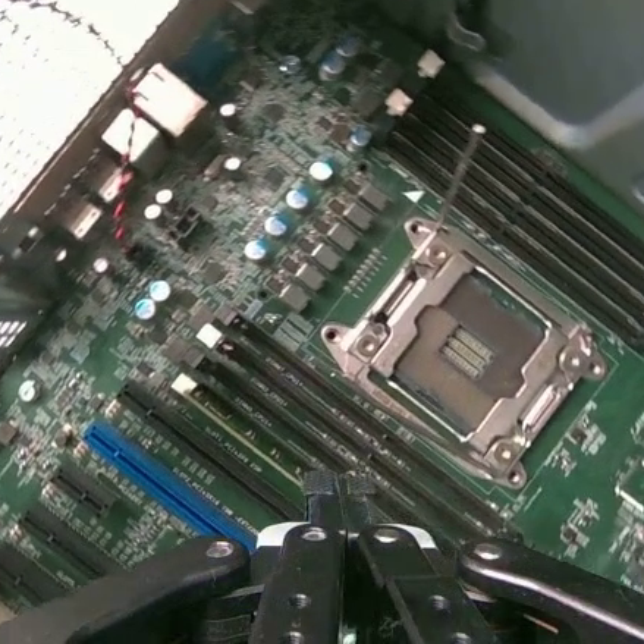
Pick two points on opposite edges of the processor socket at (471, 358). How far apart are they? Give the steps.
Actual size: about 8.4 cm
Endpoints: (385, 290), (547, 418)
Size in the image = sqrt((547 - 385)^2 + (418 - 290)^2) = 206 px
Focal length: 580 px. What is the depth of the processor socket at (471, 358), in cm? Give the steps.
Depth = focal length * actual size / size in the image = 580 * 8.4 / 206 = 23.7 cm
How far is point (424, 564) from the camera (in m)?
0.094
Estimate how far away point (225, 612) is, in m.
0.090
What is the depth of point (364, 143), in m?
0.232
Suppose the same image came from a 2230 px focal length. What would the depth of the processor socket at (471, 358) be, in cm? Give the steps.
Depth = focal length * actual size / size in the image = 2230 * 8.4 / 206 = 90.9 cm
